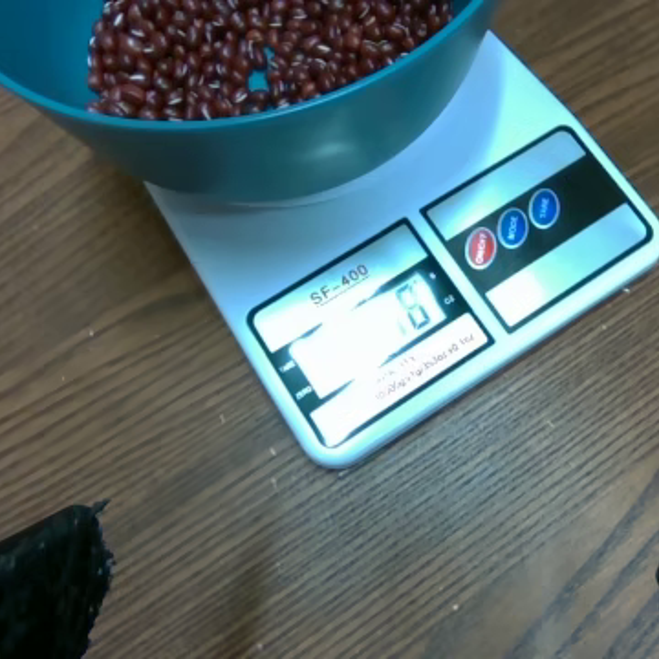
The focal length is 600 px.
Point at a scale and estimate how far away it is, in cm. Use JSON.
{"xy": [388, 282], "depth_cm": 20.9}
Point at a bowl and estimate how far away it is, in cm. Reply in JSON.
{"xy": [279, 154], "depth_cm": 15.2}
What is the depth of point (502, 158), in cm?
22.3
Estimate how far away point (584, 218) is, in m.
0.22
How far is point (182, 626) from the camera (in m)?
0.19
